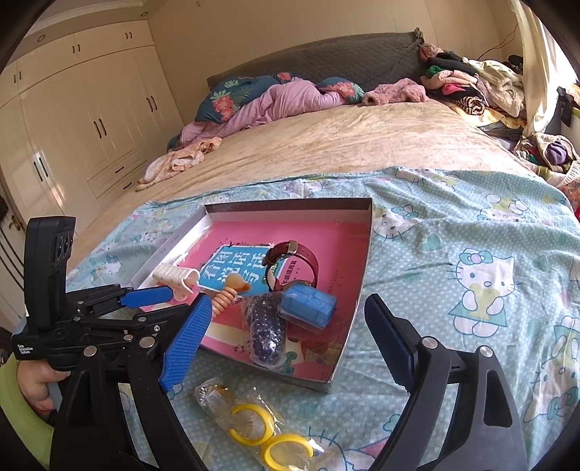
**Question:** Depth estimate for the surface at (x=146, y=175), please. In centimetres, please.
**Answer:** Approx. 100.2 cm.

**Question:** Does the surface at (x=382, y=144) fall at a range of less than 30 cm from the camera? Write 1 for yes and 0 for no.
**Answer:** 0

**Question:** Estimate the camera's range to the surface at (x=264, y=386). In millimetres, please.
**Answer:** Approx. 165 mm.

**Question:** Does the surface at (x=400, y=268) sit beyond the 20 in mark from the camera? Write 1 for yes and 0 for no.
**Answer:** 0

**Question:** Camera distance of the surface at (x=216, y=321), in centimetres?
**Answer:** Approx. 22.5 cm.

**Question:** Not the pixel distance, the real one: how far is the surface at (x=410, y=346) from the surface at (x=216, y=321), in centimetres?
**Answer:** Approx. 20.7 cm.

